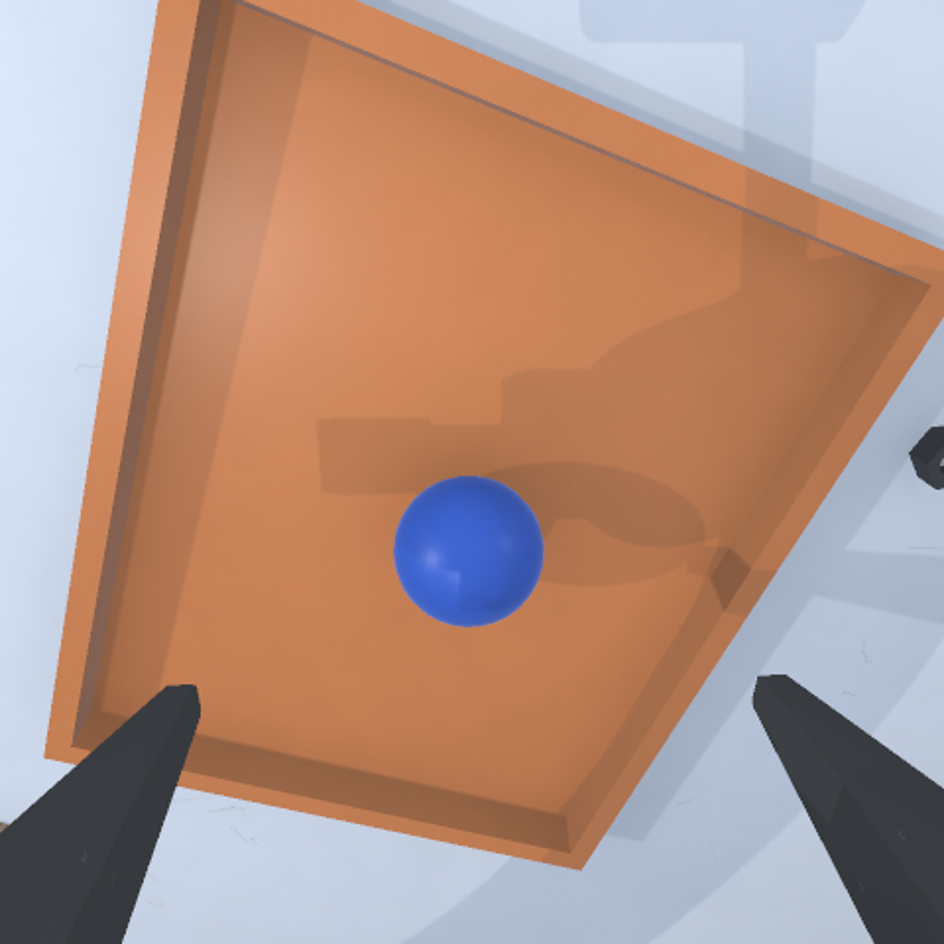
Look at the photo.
Question: Can you tell which is nearer the fingertips, the tray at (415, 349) or the ball?
Answer: the ball

Question: How far must you still advance to be level with the point at (480, 321)?
Answer: about 7.5 centimetres

Question: Euclidean distance, fingertips → the point at (823, 646)?
Answer: about 15.5 centimetres

